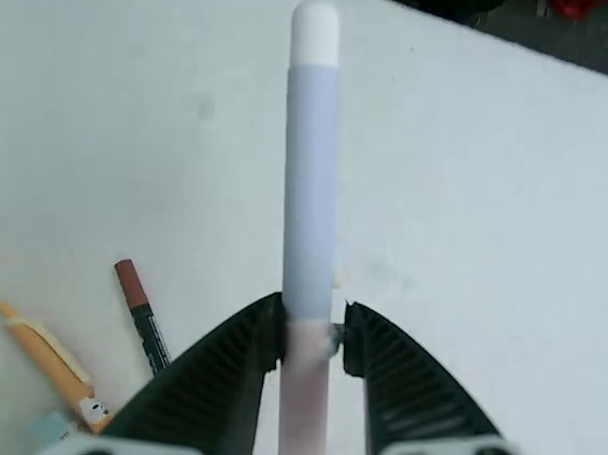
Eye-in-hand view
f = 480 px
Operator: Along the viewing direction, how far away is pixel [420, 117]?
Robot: 30.5 cm.
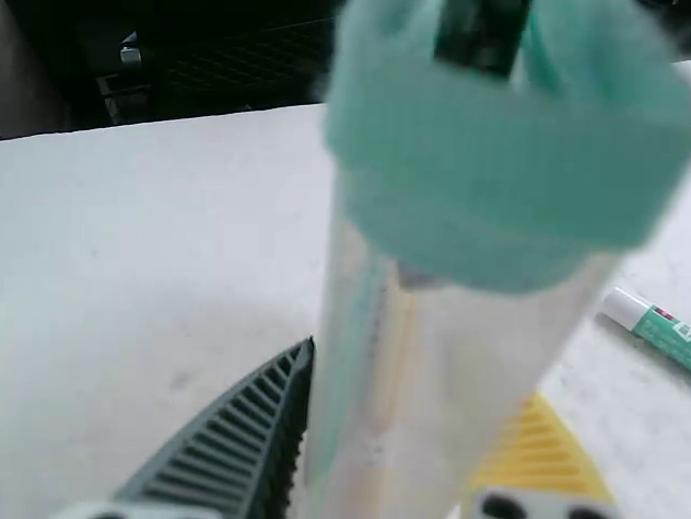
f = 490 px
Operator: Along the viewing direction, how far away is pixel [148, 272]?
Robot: 31.7 cm.
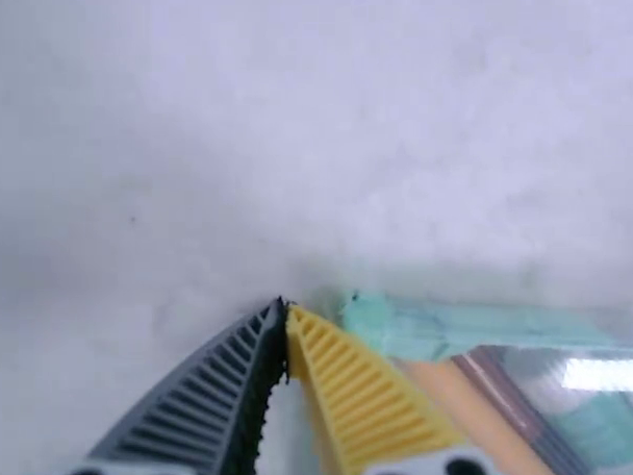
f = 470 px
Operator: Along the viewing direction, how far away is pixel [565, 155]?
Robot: 13.1 cm.
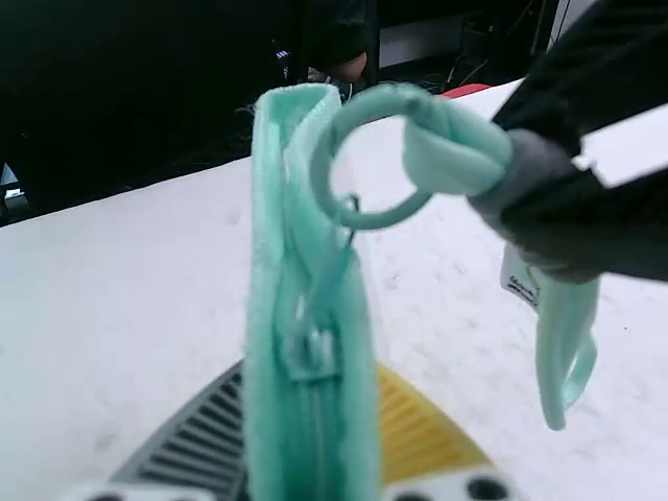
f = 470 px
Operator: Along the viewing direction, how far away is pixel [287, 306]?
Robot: 9.5 cm.
